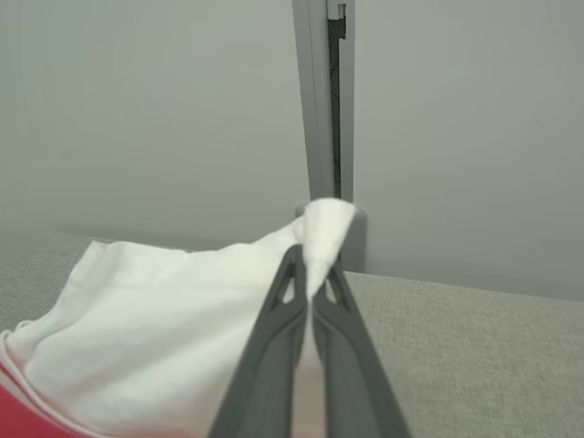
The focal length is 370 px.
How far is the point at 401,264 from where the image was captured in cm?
58.3

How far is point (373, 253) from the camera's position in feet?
1.931

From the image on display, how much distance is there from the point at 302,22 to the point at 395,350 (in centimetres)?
36.6

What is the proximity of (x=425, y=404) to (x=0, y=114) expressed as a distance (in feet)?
2.488

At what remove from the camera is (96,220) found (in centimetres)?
70.9

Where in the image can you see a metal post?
(321,82)

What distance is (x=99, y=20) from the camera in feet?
1.586

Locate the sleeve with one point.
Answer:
[174,344]

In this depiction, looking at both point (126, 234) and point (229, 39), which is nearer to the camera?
point (229, 39)

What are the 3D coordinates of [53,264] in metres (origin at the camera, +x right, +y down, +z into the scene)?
(-0.204, 0.039, 0.321)

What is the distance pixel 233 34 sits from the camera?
1.462 feet

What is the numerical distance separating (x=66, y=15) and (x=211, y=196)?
29.7 centimetres

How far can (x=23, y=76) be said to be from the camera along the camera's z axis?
568 millimetres

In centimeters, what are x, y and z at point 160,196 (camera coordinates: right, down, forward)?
(-21.9, -3.6, 62.8)

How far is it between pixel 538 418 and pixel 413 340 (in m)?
0.075

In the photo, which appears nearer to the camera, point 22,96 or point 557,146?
point 557,146

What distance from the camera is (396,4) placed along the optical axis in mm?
383

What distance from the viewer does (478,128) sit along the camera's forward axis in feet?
1.396

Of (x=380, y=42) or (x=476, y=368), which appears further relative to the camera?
(x=380, y=42)
